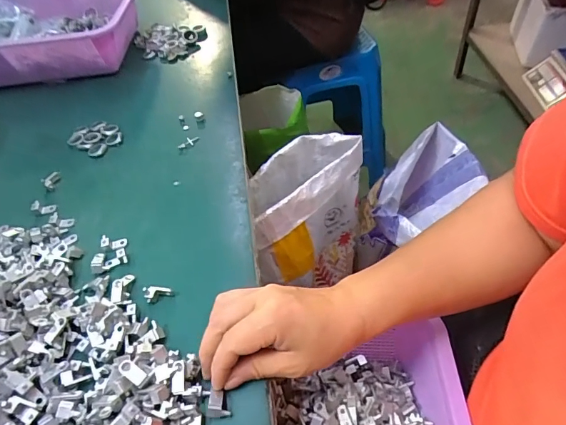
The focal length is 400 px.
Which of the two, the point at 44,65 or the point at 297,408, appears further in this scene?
the point at 44,65

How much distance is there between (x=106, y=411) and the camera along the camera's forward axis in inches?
10.99

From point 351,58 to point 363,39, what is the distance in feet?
0.173

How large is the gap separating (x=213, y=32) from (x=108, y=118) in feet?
0.814

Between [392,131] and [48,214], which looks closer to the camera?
[48,214]

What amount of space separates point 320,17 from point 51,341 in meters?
0.835

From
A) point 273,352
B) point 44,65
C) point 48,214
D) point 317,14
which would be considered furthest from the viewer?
point 317,14

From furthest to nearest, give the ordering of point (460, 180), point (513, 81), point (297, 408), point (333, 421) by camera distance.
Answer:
point (513, 81), point (460, 180), point (297, 408), point (333, 421)

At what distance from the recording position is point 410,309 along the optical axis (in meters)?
0.315

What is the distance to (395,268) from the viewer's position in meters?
0.325

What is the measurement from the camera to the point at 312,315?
28.8 cm

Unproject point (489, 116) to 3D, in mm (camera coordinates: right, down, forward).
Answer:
(739, -343, 1435)

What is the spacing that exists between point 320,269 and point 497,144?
1.070 meters

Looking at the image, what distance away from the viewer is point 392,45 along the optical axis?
1.432 meters

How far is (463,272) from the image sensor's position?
0.315 meters

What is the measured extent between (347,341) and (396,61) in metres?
1.333

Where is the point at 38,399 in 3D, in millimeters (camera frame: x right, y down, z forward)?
(-185, 142, 302)

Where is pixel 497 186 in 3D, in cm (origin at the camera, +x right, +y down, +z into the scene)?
(18.2, -2.2, 34.0)

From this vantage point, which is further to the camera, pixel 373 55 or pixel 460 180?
pixel 373 55

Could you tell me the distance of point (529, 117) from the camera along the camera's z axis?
1467mm

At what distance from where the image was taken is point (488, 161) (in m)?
1.427

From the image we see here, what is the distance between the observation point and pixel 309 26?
0.903 m

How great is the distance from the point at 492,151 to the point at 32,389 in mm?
1501
